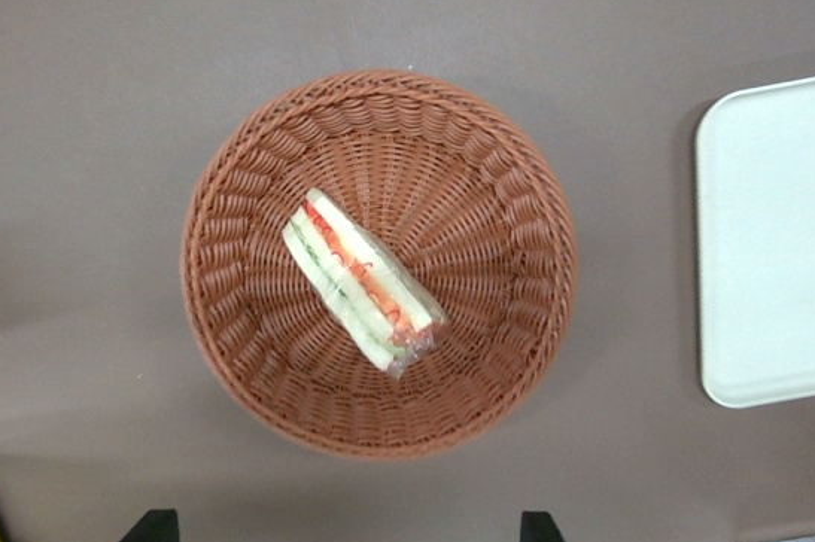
is the round reddish-brown basket at x=243, y=353 on the right or left of the robot hand in this shot?

Left.

what move in the camera's directions, left/right, up/down and forward/back, gets the sandwich at x=362, y=279 to where the round reddish-brown basket at x=243, y=353 is?

Left by 100 mm; down by 52 mm; forward by 78 mm.

